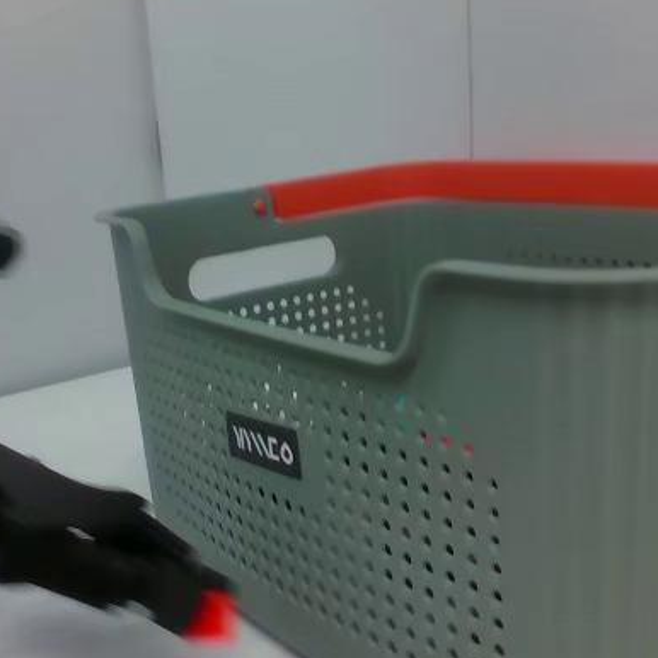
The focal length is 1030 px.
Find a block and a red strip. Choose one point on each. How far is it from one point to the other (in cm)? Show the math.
Block: pixel (210, 614), depth ≈ 41.1 cm
Red strip: pixel (537, 188), depth ≈ 61.7 cm
Offset in the image plane ≈ 27.5 cm
Depth offset = 61.7 - 41.1 = 20.6 cm
Distance = sqrt(offset in the image plane^2 + depth offset^2) = sqrt(27.5^2 + 20.6^2) = 34.4 cm
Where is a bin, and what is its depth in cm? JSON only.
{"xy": [537, 440], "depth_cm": 32.9}
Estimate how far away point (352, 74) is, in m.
0.768
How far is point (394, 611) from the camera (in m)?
0.406
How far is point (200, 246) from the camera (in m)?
0.624
